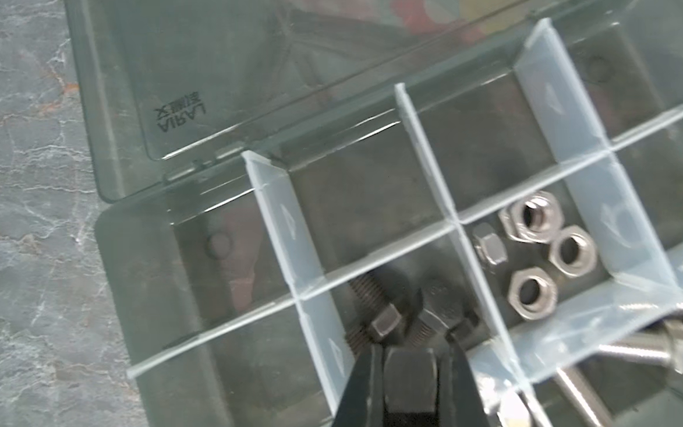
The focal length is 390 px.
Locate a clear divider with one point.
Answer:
[478,272]

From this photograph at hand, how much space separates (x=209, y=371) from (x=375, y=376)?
0.543ft

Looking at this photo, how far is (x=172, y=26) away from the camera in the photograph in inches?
9.56

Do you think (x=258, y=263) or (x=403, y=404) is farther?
(x=258, y=263)

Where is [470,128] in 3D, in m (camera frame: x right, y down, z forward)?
(0.075, -0.046, 0.213)

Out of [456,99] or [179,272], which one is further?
[179,272]

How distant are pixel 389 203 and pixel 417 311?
57mm

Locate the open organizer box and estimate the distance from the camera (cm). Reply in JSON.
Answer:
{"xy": [127, 272], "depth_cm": 20.3}

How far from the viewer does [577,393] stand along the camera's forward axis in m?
0.186

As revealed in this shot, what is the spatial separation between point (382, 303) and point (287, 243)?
0.190 ft

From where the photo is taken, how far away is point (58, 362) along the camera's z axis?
0.253 metres

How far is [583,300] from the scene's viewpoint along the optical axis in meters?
0.191

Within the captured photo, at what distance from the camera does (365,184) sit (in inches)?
8.75

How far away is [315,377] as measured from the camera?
22.6 centimetres

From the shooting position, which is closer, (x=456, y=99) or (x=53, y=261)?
(x=456, y=99)

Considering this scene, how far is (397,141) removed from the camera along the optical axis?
0.719 feet

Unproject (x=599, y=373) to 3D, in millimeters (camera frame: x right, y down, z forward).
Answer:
(136, 79, 199)

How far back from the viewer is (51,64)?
0.259m

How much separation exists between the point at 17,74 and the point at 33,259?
104 millimetres
